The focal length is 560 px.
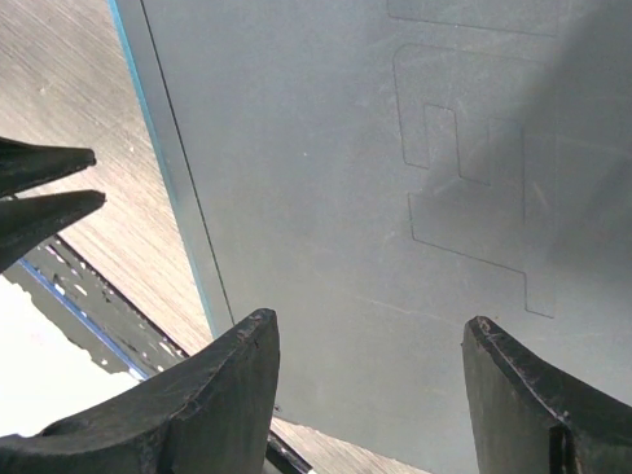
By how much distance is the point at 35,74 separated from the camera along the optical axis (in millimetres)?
359

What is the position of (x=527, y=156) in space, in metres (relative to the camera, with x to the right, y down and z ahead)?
(0.058, -0.022, 0.149)

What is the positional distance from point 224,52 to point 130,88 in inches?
5.12

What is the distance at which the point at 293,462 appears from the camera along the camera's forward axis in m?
0.38

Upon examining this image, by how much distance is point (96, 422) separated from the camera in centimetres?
7.8

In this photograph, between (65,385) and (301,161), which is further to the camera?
(65,385)

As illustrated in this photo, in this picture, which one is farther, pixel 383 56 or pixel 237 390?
pixel 383 56

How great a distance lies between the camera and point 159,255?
366 mm

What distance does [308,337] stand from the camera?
0.24m

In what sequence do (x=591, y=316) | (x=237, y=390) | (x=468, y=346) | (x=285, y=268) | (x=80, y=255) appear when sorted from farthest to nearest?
(x=80, y=255)
(x=285, y=268)
(x=591, y=316)
(x=468, y=346)
(x=237, y=390)

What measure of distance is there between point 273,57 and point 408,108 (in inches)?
2.02

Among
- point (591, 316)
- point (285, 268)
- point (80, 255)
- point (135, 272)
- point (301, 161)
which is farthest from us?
point (80, 255)

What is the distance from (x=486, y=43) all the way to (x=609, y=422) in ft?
0.35

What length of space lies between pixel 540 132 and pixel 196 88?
0.13m

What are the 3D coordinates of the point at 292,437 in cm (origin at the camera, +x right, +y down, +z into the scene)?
(-1.5, 13.2, 36.9)

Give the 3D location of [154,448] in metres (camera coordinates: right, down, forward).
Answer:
(-0.020, 0.026, 0.070)

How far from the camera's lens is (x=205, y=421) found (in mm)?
89

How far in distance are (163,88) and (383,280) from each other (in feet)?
0.37

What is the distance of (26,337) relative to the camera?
1.838 ft

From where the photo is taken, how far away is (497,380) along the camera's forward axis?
98 millimetres

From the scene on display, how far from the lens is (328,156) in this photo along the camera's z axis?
192 mm

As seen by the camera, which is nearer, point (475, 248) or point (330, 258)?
point (475, 248)

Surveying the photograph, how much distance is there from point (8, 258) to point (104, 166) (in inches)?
3.79
